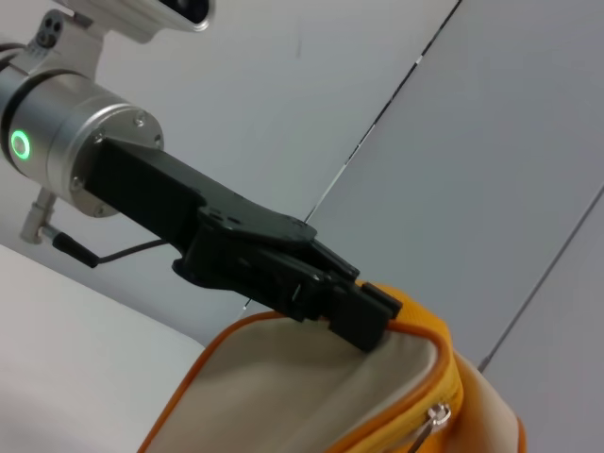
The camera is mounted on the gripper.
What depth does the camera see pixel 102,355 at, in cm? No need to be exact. 59 centimeters
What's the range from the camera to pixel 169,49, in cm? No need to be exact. 73 centimeters
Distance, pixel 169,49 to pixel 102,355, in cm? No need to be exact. 38 centimeters
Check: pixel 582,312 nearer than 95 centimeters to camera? yep
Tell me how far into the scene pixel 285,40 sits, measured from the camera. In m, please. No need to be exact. 0.79 meters
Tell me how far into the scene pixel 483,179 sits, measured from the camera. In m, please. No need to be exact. 0.65 meters
